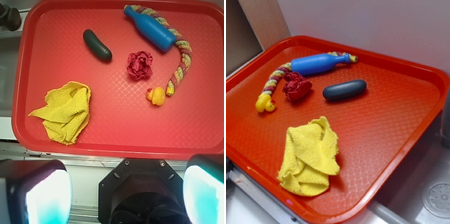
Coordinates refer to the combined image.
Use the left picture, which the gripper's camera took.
(1) the dark red ruffled ball at (139, 65) how wide
Use a full sentence.
Solution: Side to side, the width of the dark red ruffled ball at (139, 65) is about 4.0 cm.
(2) Estimate the crumpled yellow cloth at (65, 112)'s real width, not how big it looks in the image. Use a full sentence.
Solution: A gripper closing on the crumpled yellow cloth at (65, 112) needs an opening of about 11.2 cm.
(3) The dark red ruffled ball at (139, 65) to the red tray at (119, 130), how far? Use a full sentence.
Solution: The direct distance between the dark red ruffled ball at (139, 65) and the red tray at (119, 130) works out to 11.8 cm.
